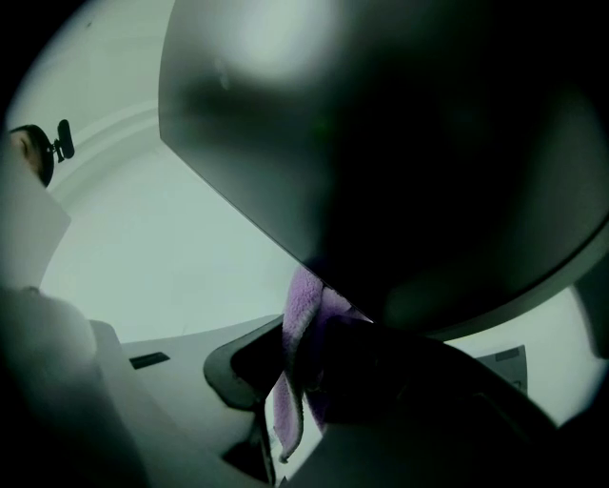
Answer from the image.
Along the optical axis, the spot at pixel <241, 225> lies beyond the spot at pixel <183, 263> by 0.242 meters.
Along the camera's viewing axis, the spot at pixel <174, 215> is 0.719 meters out.
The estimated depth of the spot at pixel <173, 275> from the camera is 0.572 meters.
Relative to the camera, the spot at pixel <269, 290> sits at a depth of 0.729 meters.
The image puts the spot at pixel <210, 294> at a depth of 0.608 meters.
